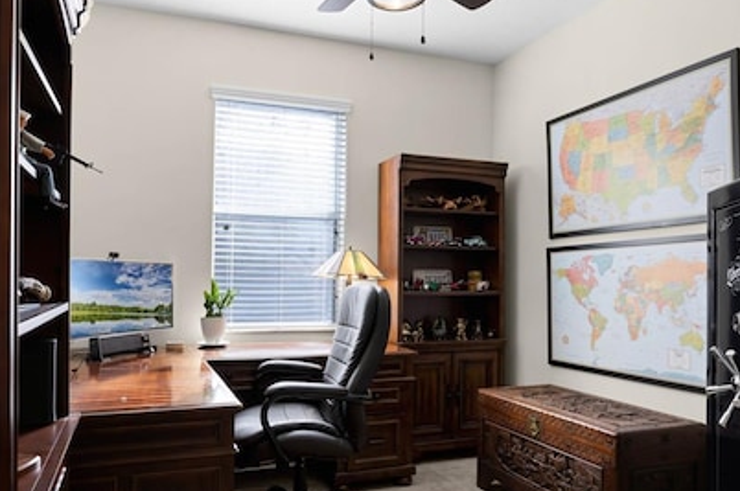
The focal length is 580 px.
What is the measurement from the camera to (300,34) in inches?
164

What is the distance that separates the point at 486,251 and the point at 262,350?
6.39ft

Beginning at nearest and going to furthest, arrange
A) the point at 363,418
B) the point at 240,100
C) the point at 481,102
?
the point at 363,418 < the point at 240,100 < the point at 481,102

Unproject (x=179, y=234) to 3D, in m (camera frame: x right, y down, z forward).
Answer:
(-1.26, -0.07, 3.80)

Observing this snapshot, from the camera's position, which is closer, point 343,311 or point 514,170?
point 343,311

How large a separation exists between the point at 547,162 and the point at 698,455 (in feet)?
6.95

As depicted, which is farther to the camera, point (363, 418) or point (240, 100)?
point (240, 100)

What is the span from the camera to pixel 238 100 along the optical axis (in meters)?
4.01

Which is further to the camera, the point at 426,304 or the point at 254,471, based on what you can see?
the point at 426,304

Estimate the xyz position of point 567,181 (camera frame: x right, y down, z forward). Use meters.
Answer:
(1.30, -0.42, 3.94)

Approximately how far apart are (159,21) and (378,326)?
2574mm

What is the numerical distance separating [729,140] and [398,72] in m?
2.32

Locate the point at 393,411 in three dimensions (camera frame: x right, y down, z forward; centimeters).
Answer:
(14, 104, 359)

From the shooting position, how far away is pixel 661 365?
3170 mm

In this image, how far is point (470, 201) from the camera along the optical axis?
174 inches

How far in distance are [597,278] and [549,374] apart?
80 cm

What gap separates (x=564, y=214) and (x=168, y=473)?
3030 millimetres

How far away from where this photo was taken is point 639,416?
9.65 feet

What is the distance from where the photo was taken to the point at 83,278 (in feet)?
10.5

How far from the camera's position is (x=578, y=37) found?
3.93 metres

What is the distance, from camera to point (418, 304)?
173 inches

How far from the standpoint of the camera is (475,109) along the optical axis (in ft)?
15.6

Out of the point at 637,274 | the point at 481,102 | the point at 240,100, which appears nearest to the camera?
the point at 637,274
